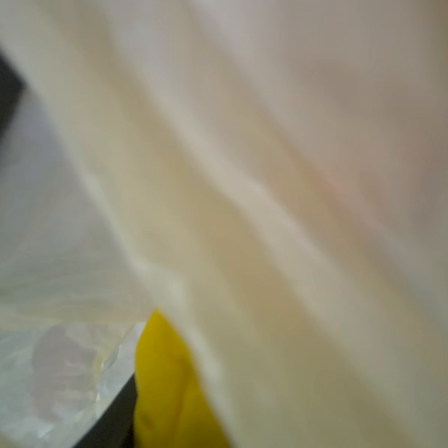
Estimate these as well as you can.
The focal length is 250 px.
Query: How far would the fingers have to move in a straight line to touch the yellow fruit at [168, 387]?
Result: It's 35 mm.
